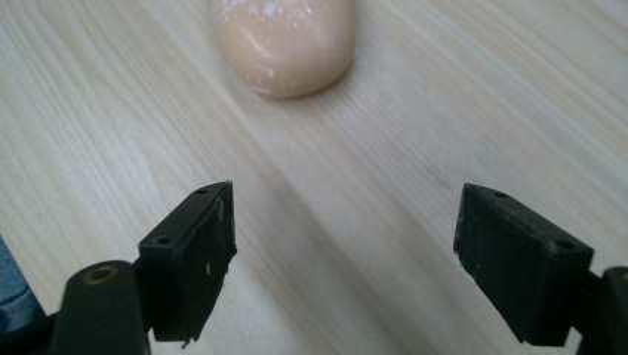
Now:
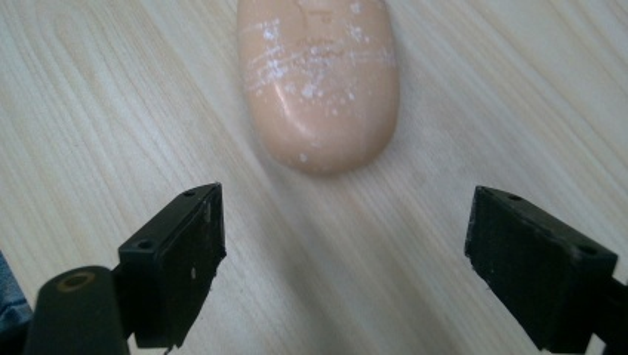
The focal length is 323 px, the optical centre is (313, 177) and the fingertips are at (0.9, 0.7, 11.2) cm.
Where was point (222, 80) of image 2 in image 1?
[195, 32]
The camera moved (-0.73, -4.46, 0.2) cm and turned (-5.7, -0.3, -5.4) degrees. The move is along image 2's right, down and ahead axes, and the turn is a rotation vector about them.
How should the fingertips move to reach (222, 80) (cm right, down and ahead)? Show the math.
Match in image 1: (195, 32)
Lens distortion: small
With the camera's turn undone = (195, 32) rotated by (5.7, 0.3, 5.4) degrees = (207, -19)
Parallax in y = -19 - 80 = -99 px
Pixels from centre = -19 - 177 = -196 px
Depth = (focal length * move down - pixels from centre * move ahead) / parallax = (323 * (-4.46) - (-196) * 0.2) / (-99) = (-1440.58 - (-39.2)) / (-99) = -1401.38 / (-99) = 14.2 cm
Right of the camera = (x - centre x) * depth / focal length = (222 - 313) * 14.2 / 323 = -4.0 cm
Down from the camera = (y - centre y) * depth / focal length = (80 - 177) * 14.2 / 323 = -4.3 cm
Offset = (right, down, depth) - fingertips = (-4.0, -4.3, 14.2) - (0.9, 0.7, 11.2) = (-4.9, -5.0, 3.0) cm
If I closed now, would that point be between the fingertips? no
